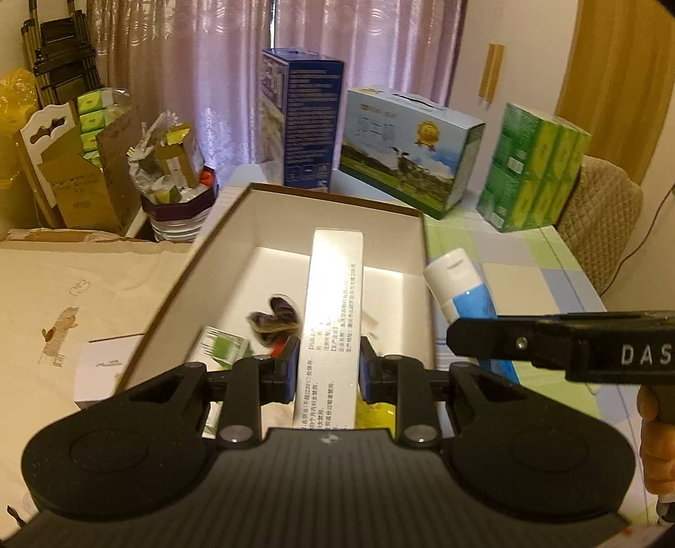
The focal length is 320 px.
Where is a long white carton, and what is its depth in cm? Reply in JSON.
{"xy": [333, 312], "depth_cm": 13.8}
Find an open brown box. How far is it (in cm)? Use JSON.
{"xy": [295, 235], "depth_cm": 47.3}
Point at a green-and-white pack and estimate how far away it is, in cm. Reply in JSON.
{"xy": [222, 347], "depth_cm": 32.6}
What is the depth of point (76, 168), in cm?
74.4
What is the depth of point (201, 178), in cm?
107.8
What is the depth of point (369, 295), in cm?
44.9
